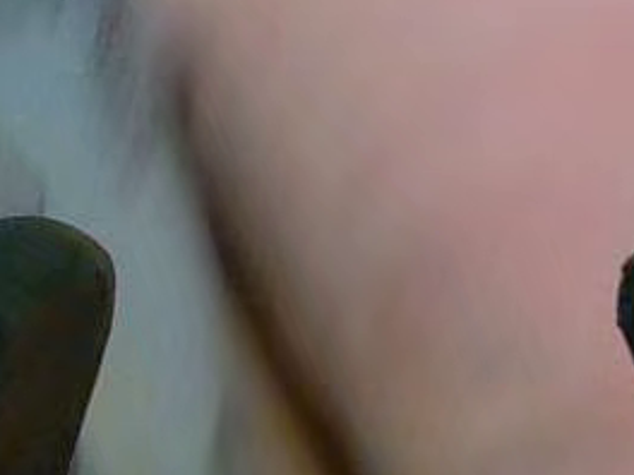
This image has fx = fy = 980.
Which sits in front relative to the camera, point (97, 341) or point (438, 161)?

point (97, 341)

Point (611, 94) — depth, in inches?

8.5

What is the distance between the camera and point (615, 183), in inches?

7.9

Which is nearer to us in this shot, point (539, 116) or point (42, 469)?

point (42, 469)

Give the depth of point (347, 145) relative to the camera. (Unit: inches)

9.4

